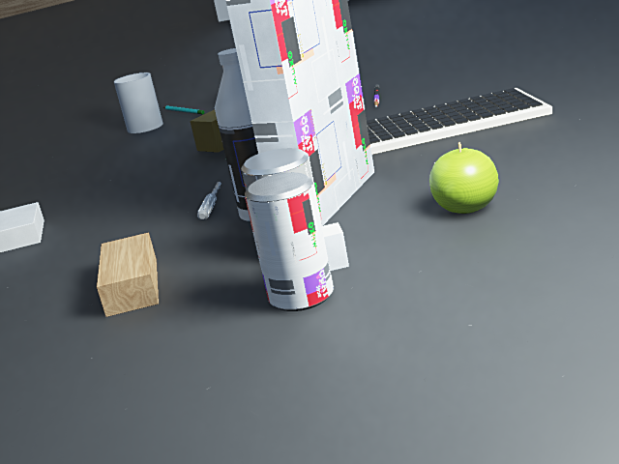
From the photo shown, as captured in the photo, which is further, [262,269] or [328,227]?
[328,227]

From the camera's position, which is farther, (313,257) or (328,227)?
(328,227)

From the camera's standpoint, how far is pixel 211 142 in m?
1.34

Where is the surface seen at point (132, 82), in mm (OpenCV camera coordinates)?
(-323, -272, 1513)

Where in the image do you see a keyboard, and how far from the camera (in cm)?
(454, 119), 122.0 cm

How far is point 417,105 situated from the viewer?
1.38 metres

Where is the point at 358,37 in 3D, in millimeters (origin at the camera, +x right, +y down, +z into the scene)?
(119, -475, 2024)

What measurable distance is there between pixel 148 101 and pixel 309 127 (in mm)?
670

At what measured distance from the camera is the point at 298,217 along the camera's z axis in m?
0.76

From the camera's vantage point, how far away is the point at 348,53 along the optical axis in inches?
40.94

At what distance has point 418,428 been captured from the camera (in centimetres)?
60.7

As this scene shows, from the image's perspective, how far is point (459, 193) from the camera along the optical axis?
2.976 feet

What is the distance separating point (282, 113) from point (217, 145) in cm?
43.9

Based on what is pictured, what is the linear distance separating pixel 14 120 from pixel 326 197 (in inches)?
44.07

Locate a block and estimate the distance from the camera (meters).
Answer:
[128, 275], 0.865 meters

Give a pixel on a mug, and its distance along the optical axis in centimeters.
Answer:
(138, 102), 152.8 centimeters

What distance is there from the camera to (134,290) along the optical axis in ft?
2.83

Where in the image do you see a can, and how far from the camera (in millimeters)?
(289,241), 770 millimeters

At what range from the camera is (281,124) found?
92.1 cm

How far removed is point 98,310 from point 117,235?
0.697 ft

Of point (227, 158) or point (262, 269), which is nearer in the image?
point (262, 269)
